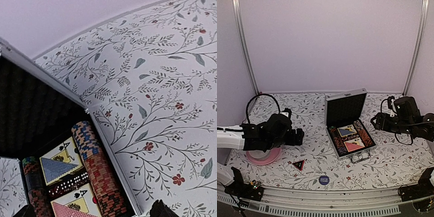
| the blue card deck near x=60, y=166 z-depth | 33 cm. |
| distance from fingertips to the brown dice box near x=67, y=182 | 23 cm. |
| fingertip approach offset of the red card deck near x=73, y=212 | 12 cm. |
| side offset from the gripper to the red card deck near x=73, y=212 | Left: 3 cm. |
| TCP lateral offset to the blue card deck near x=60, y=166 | Left: 6 cm. |
